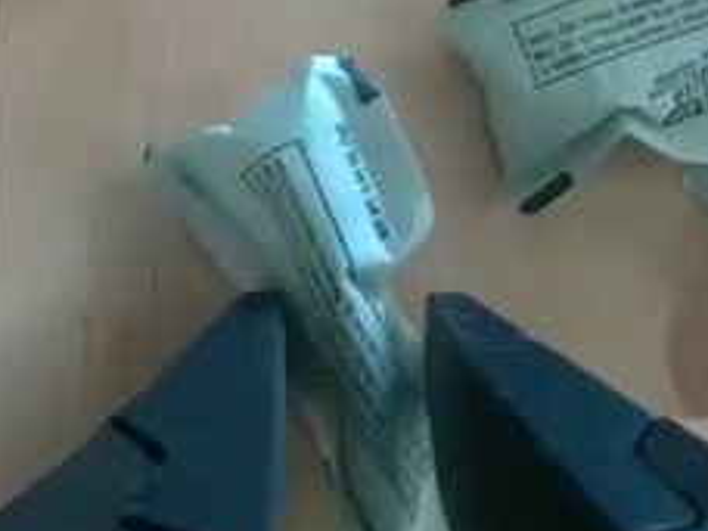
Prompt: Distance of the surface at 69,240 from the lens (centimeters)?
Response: 10.6 centimeters

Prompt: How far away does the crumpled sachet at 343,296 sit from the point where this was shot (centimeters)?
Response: 10.0 centimeters

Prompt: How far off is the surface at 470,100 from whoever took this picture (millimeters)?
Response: 116 millimeters

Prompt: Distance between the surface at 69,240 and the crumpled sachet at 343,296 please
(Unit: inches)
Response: 1.2 inches

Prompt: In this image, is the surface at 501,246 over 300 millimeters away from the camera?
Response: No

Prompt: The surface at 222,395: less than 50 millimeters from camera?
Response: No

